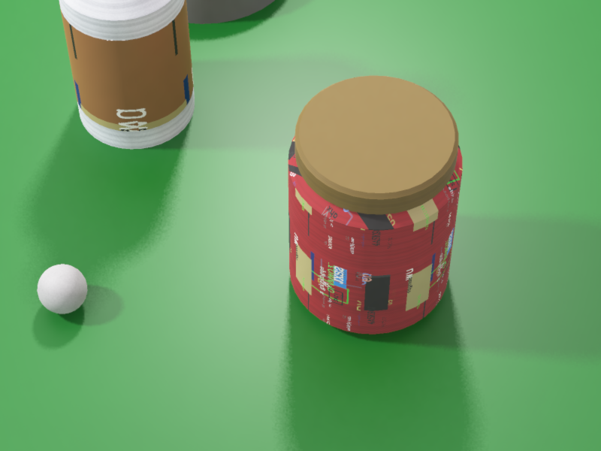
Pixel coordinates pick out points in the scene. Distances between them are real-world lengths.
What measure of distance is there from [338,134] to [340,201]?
34 millimetres

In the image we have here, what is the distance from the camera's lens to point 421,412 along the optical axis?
28.47 inches

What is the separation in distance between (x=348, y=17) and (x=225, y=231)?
0.176m

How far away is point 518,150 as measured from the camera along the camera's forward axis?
0.825 m

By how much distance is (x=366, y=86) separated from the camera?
702mm

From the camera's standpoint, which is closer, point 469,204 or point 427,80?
point 469,204

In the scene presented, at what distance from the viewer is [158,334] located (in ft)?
2.465

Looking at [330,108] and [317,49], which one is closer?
[330,108]

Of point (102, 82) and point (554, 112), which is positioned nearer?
point (102, 82)

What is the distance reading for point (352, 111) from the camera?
2.272ft

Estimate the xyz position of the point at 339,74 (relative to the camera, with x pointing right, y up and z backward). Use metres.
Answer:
(0.023, 0.088, -0.861)

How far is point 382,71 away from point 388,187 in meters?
0.211

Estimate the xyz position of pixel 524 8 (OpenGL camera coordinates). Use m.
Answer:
(0.136, 0.131, -0.894)

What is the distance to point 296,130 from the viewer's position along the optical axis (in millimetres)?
688

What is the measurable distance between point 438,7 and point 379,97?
21.4cm

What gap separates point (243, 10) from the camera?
0.886 m

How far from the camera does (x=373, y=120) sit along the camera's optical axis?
68.9cm
